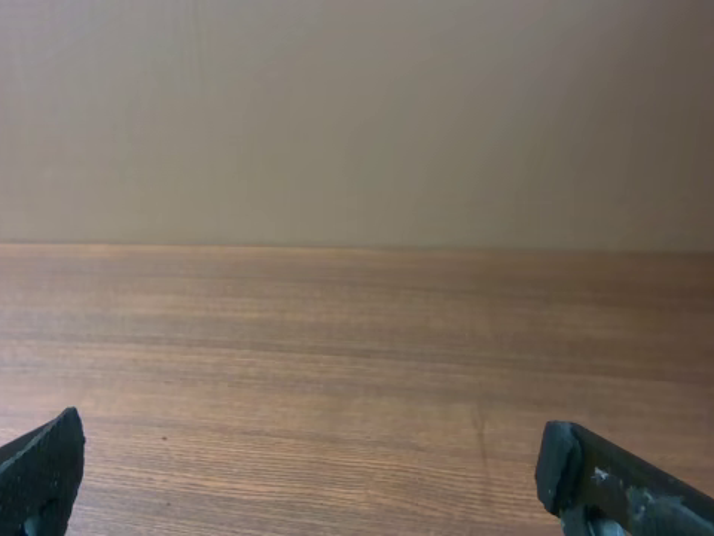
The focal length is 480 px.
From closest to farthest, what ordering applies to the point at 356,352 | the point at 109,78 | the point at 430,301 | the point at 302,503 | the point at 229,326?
the point at 302,503, the point at 356,352, the point at 229,326, the point at 430,301, the point at 109,78

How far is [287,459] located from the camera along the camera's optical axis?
0.321 m

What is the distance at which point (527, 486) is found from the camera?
30.7 centimetres

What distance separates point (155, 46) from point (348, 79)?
22.9 centimetres

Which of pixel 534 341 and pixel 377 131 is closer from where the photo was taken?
pixel 534 341

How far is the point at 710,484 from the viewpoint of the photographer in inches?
12.27

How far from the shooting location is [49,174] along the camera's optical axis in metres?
0.611

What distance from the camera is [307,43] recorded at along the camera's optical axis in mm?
534

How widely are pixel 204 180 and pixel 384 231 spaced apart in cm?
24.0

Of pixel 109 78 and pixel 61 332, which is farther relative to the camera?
pixel 109 78

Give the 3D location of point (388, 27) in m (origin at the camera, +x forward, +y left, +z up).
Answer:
(0.524, -0.034, 0.260)

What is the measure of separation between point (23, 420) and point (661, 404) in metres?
0.479

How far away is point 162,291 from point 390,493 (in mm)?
344

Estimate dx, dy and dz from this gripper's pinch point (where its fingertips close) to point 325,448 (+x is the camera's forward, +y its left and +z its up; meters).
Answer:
(0.235, 0.014, -0.089)

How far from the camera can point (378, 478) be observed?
30.8 centimetres

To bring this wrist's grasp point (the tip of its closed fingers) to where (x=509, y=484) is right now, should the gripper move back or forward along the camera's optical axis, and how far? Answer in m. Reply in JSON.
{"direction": "forward", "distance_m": 0.214}

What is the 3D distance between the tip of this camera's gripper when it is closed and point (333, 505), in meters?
0.224

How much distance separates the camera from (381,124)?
22.37 inches

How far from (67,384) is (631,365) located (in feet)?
1.535

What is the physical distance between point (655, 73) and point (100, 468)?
63.5cm

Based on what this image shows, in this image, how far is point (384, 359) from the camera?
419mm

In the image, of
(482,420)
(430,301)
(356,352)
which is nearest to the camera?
(482,420)

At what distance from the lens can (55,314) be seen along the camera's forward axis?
47.9 cm

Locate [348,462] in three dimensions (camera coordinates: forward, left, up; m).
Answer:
(0.320, 0.006, -0.129)

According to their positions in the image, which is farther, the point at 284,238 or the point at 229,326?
the point at 284,238

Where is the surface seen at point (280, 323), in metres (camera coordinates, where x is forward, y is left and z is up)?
(0.468, 0.076, -0.055)

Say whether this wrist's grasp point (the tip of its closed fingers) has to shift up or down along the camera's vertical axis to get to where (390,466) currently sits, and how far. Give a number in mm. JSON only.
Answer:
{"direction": "down", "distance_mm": 95}
